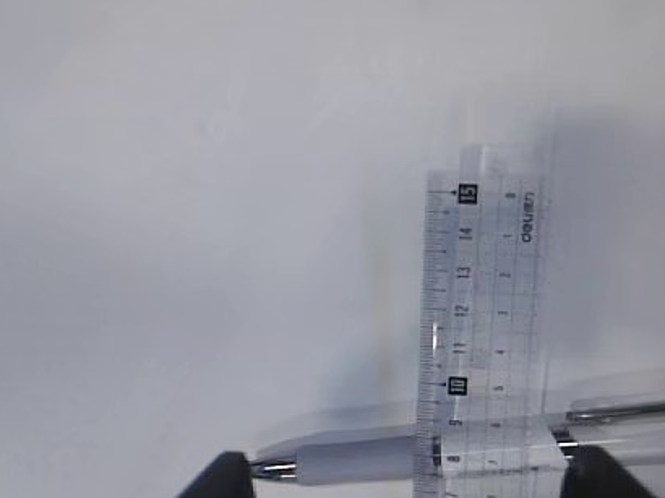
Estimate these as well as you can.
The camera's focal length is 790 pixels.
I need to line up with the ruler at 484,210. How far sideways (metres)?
Right 0.022 metres.
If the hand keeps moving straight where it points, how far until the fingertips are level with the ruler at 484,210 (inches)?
About 3.7 inches.
